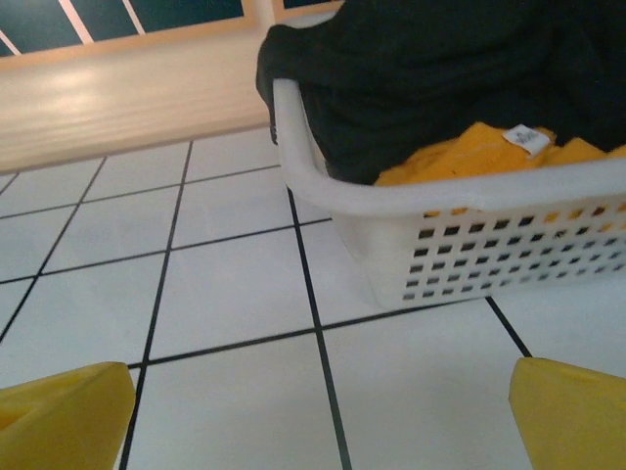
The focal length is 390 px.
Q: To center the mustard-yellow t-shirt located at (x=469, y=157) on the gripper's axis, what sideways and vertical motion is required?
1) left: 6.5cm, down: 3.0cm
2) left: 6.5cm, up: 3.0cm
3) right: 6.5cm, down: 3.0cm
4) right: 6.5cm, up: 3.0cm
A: 4
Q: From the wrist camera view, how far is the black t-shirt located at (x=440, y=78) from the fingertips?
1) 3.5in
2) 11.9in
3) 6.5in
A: 3
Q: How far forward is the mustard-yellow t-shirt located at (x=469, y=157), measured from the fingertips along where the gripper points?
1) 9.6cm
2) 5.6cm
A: 1
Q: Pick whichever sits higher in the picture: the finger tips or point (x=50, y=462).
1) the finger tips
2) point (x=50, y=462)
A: 1
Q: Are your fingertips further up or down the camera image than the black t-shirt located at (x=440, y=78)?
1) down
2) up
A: 1
